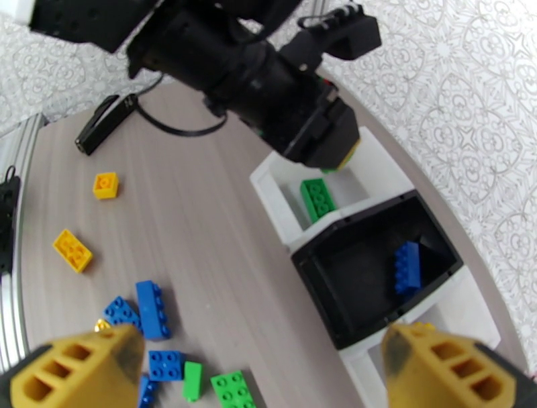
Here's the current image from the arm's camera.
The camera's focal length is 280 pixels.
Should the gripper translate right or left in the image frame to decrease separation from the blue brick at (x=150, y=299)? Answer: left
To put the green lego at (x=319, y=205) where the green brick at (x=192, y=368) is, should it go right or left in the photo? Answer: left
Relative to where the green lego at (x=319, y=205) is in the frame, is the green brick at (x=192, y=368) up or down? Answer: down
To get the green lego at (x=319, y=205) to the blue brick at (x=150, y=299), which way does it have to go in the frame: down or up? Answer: down
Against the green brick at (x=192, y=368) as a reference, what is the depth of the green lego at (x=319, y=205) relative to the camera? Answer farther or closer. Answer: farther
